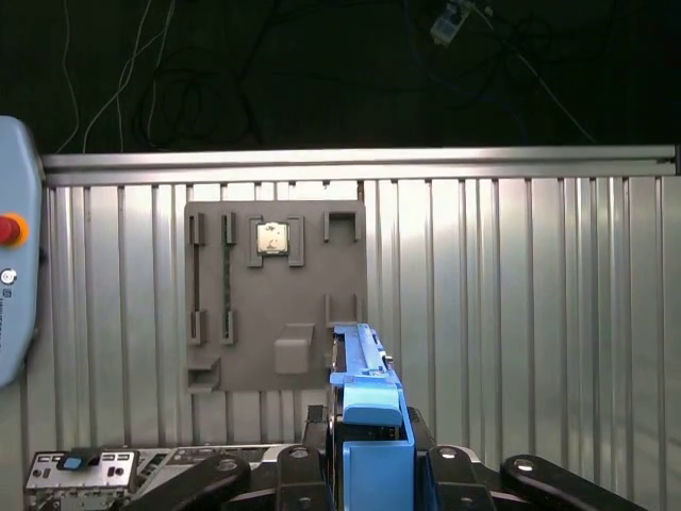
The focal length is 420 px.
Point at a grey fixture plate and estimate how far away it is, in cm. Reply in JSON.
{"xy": [275, 293], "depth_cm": 48.1}
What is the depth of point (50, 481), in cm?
35.3
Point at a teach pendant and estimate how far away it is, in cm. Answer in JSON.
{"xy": [12, 267], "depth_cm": 44.9}
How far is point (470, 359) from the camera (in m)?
0.496
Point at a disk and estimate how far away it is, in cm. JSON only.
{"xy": [361, 367], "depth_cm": 16.0}
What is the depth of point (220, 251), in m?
0.478
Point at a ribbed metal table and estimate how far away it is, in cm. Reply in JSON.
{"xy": [511, 299], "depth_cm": 49.7}
